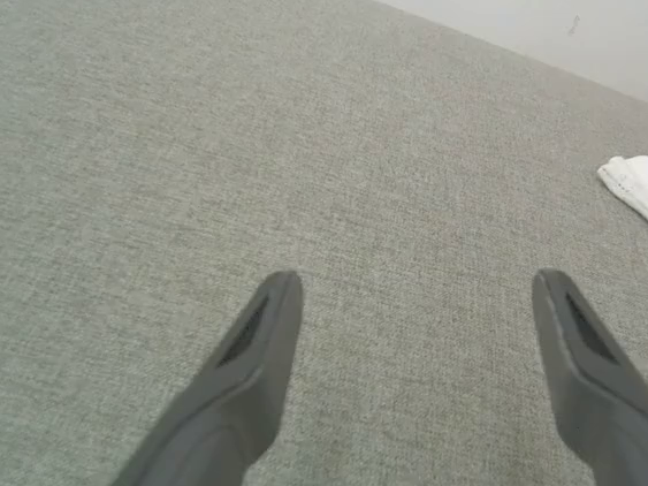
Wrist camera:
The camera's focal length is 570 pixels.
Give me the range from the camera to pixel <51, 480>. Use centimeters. 14.6 centimeters or so.
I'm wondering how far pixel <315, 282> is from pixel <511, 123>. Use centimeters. Approximately 15.7 centimeters.
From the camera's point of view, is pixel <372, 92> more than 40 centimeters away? nope
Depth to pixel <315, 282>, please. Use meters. Close to 0.189 meters.
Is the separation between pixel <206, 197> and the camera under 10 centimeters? nope
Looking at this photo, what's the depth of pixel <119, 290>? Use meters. It's 0.177 meters away.
